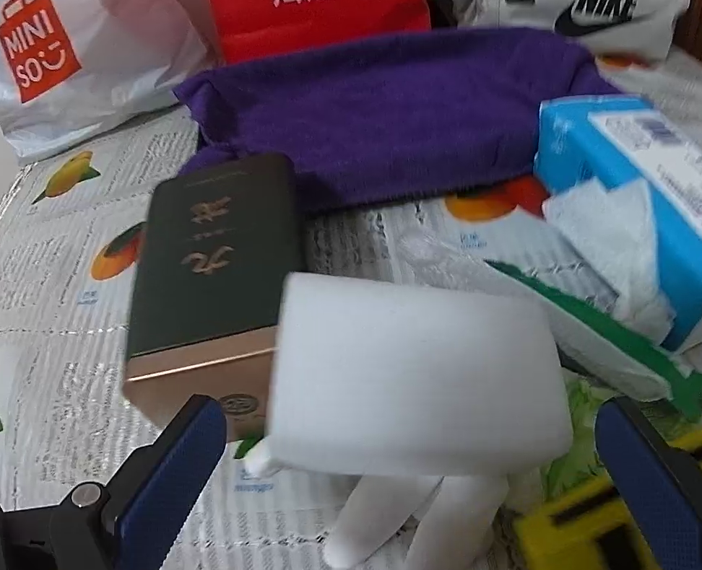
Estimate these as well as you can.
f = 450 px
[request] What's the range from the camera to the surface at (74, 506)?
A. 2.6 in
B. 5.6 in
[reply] A
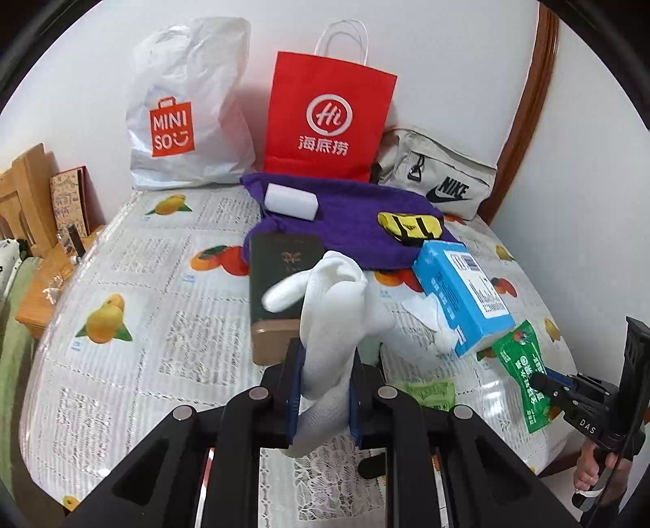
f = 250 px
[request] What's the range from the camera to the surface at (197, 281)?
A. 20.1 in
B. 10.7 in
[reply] B
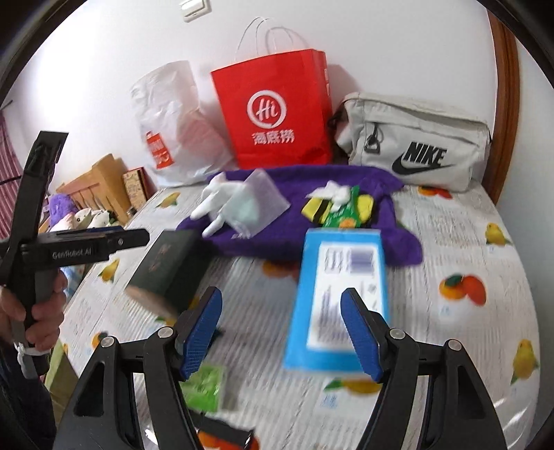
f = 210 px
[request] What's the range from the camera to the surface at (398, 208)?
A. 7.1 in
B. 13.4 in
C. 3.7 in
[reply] B
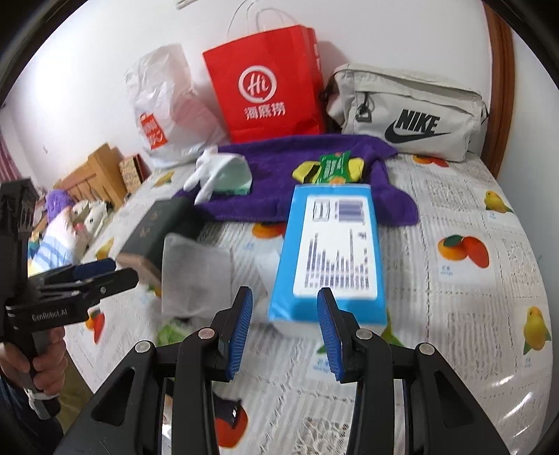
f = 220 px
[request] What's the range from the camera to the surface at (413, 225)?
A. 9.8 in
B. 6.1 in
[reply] A
